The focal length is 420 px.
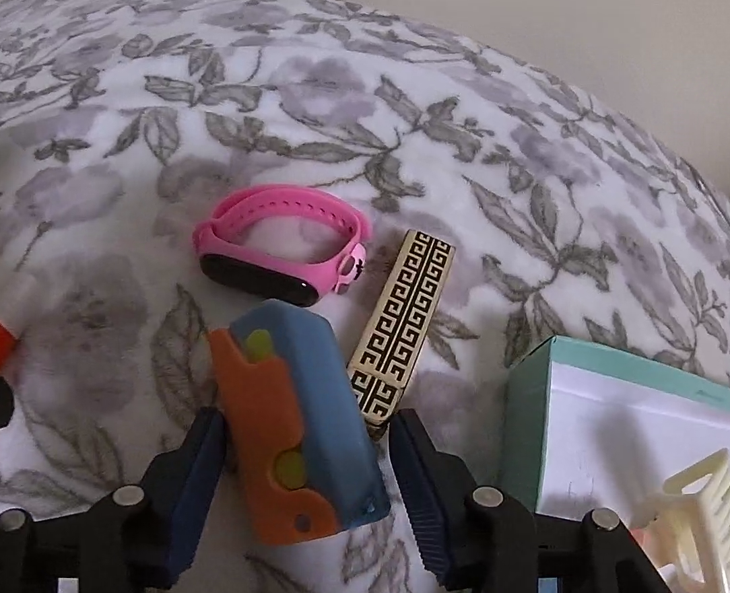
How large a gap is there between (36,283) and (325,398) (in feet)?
0.434

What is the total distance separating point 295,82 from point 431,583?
260mm

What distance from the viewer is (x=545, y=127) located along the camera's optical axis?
0.848ft

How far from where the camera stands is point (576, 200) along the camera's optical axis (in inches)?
8.70

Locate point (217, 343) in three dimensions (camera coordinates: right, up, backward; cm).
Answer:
(-4.4, -1.4, -12.0)

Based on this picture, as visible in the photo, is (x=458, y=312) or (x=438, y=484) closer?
(x=438, y=484)

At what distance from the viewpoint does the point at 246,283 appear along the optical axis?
14.4cm

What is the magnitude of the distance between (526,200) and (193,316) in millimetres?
175

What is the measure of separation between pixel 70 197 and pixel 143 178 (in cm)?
3.9

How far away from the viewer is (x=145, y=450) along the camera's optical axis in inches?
4.45

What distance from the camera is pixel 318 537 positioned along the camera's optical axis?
90 millimetres

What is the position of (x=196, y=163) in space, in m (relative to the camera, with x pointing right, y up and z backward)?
(-0.079, 0.065, -0.180)

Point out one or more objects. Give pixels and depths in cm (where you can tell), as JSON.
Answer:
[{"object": "teal-rimmed white box", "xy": [532, 406], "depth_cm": 12.3}, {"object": "orange-and-blue block", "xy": [296, 440], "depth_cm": 10.1}, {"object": "pink wristband", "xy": [283, 255]}]

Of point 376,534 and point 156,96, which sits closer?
point 376,534

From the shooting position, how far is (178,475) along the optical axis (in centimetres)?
7.8

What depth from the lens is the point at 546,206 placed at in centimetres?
21.1

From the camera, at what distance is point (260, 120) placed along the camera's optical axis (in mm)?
203

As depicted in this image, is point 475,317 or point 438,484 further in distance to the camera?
point 475,317
